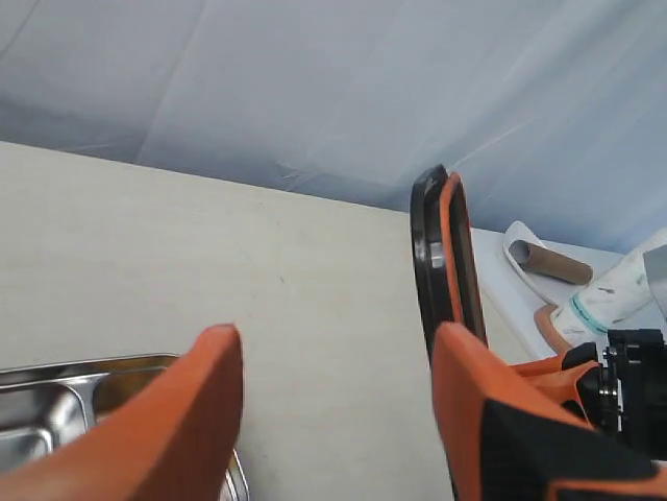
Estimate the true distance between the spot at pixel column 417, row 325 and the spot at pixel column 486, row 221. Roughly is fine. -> Around 0.52 m
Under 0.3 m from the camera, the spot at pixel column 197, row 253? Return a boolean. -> False
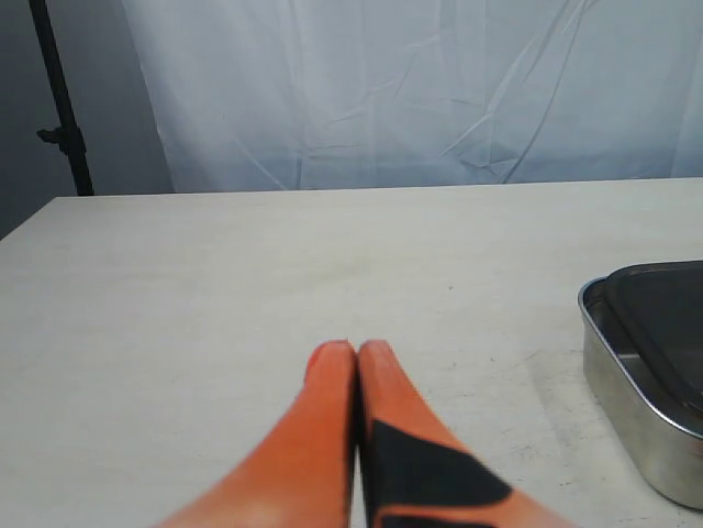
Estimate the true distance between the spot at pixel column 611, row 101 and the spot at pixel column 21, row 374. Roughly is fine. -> Around 0.70 m
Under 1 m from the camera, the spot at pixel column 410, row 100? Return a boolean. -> True
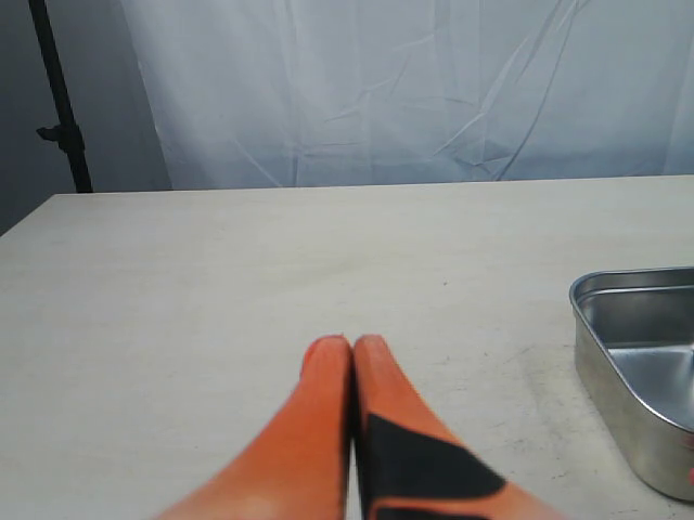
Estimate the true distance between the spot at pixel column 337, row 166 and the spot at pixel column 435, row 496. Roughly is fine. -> Around 0.72 m
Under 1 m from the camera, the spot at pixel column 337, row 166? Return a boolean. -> True
